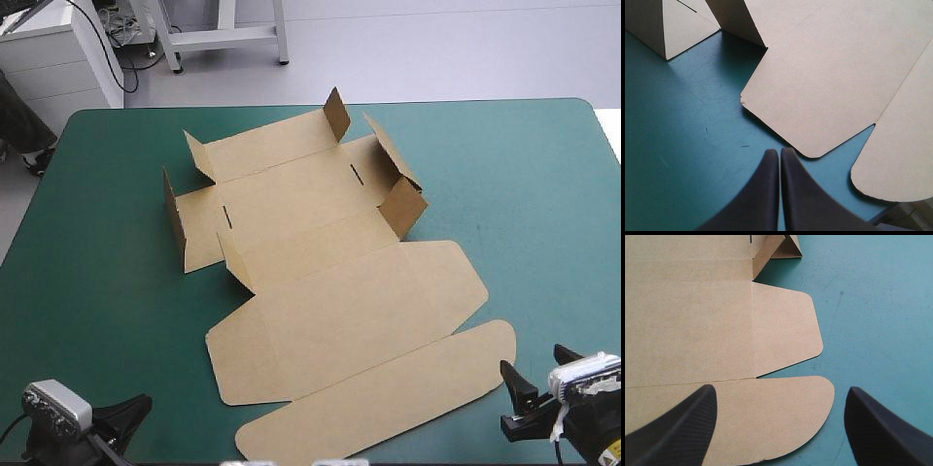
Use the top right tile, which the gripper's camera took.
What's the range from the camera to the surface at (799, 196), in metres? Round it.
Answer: 0.08m
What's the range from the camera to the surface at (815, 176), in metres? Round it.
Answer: 0.24m
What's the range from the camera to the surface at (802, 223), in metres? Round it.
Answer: 0.06m
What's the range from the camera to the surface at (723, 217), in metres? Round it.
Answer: 0.07m
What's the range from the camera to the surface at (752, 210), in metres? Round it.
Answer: 0.07m
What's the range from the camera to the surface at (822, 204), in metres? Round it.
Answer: 0.07m
